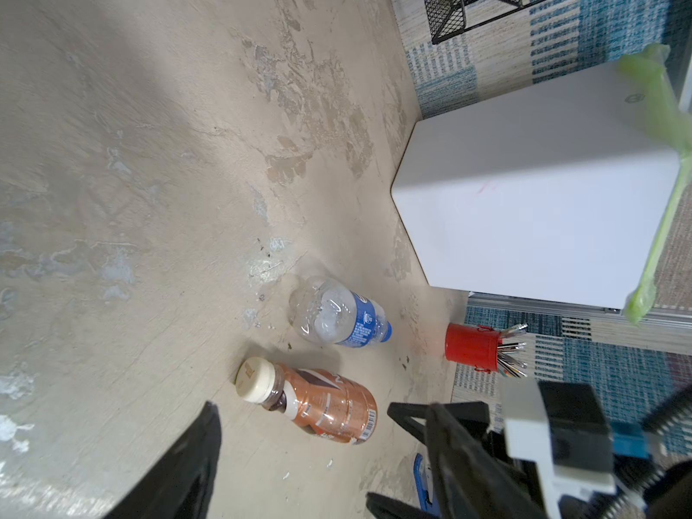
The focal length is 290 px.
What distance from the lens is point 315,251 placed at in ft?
1.079

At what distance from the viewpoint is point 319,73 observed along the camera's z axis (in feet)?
1.084

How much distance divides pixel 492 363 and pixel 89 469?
745 millimetres

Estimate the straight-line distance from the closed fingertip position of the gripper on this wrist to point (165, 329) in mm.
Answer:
155

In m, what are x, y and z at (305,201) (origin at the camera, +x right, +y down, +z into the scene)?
(-0.046, -0.060, 0.313)

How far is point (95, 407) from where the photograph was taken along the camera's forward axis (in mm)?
164

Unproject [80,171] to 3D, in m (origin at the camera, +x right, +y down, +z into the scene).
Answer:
(-0.153, -0.048, 0.153)

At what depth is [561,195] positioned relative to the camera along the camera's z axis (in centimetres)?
37.9

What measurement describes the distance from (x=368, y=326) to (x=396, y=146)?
1.050 feet

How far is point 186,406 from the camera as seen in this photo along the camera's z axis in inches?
8.27

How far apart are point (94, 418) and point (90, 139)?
0.508ft

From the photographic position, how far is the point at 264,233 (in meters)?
0.266

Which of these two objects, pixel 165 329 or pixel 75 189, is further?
pixel 165 329

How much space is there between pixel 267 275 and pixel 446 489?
0.217m

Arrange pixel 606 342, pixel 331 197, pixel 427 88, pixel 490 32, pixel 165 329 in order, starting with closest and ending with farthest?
pixel 165 329 < pixel 331 197 < pixel 490 32 < pixel 427 88 < pixel 606 342

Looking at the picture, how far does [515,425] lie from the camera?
165mm

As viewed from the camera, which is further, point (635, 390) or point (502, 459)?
point (635, 390)

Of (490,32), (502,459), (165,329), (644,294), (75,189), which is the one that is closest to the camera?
(75,189)

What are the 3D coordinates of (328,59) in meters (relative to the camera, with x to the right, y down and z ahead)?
(-0.022, -0.226, 0.344)

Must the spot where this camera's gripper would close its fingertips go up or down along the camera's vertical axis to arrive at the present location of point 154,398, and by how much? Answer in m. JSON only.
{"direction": "down", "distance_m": 0.041}

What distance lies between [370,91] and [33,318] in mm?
439

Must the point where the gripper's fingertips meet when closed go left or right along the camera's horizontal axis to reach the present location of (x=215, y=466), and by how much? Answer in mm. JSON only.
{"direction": "left", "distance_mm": 32}

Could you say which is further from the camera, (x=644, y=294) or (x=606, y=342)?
(x=606, y=342)

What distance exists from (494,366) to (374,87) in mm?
626

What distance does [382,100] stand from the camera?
1.506ft

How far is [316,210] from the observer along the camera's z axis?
32.9cm

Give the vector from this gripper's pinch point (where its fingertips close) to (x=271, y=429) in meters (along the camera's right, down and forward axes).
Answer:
(-0.065, 0.106, 0.187)
